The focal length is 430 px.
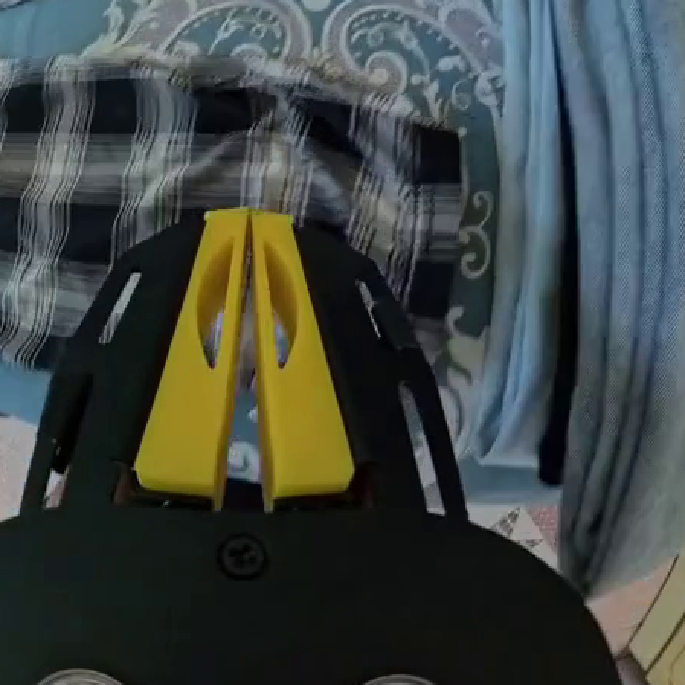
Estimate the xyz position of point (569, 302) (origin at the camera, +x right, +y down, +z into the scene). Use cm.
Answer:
(13.8, -1.7, 24.9)

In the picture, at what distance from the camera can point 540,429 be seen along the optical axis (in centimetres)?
25.7

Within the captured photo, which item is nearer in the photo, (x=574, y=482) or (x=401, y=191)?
(x=574, y=482)

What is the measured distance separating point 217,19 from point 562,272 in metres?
0.29

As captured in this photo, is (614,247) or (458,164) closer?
(614,247)

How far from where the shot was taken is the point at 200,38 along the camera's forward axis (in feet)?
0.80

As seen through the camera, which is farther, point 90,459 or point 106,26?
point 106,26

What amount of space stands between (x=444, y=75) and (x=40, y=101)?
306 millimetres

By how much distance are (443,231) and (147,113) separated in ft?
0.69

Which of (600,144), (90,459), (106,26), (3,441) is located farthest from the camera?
(3,441)

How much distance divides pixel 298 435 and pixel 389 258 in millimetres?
197

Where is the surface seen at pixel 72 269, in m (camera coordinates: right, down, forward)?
(-0.184, -0.044, 0.255)

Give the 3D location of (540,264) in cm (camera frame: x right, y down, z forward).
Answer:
(12.0, -4.1, 24.8)

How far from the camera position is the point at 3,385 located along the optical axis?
266 millimetres

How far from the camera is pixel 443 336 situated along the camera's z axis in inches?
11.01

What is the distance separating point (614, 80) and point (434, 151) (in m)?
0.12

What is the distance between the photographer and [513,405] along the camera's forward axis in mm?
260

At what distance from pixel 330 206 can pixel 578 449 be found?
188mm

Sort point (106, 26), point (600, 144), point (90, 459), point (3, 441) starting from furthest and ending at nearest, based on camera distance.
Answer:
point (3, 441) → point (106, 26) → point (600, 144) → point (90, 459)

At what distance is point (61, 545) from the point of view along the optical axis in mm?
47

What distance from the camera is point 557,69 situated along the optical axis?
0.22 metres

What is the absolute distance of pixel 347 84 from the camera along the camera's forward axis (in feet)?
0.81

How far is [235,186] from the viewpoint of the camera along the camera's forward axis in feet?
0.84
